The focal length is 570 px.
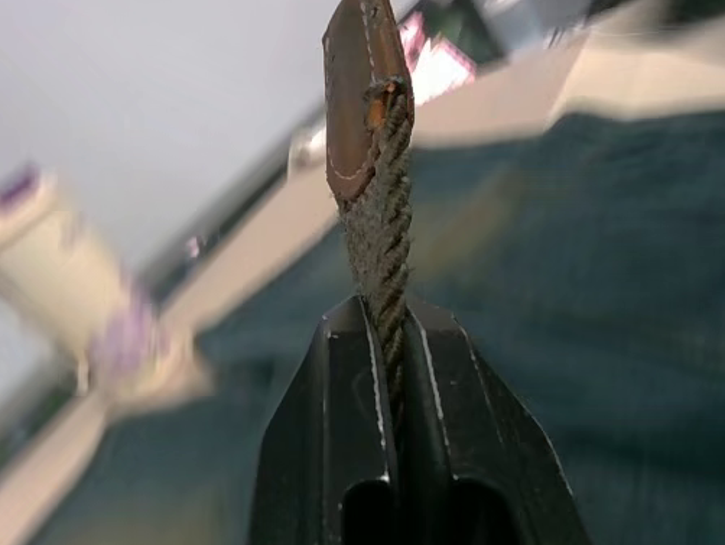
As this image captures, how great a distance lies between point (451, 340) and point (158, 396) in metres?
0.36

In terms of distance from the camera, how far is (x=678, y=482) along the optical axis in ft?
0.54

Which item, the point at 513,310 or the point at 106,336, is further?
the point at 106,336

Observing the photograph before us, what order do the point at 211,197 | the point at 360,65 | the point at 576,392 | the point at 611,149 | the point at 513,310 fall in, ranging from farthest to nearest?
the point at 211,197 → the point at 611,149 → the point at 513,310 → the point at 576,392 → the point at 360,65

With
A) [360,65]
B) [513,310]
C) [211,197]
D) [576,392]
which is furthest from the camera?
[211,197]

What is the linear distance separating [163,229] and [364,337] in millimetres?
636

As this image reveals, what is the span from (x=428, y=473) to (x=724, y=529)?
130 mm

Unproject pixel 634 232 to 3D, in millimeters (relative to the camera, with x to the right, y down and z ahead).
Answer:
(123, -18, 261)

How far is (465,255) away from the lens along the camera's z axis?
314 millimetres

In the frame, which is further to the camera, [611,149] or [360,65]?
[611,149]

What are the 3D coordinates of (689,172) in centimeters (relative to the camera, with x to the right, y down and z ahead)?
(15.6, -4.8, 27.5)

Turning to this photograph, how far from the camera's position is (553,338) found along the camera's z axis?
0.23 m

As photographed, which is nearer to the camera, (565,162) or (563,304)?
(563,304)

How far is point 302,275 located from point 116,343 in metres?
0.14

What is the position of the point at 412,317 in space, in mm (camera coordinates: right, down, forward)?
(7, 6, 79)

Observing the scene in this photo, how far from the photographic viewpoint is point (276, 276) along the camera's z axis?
415 millimetres

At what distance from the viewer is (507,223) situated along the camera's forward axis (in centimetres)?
31.8

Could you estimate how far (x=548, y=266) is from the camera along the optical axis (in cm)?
27.0

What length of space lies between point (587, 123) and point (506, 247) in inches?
4.81

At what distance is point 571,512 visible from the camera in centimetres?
5.9

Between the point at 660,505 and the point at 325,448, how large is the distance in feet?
0.46

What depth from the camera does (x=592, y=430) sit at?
0.629 ft

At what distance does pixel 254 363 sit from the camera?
329mm
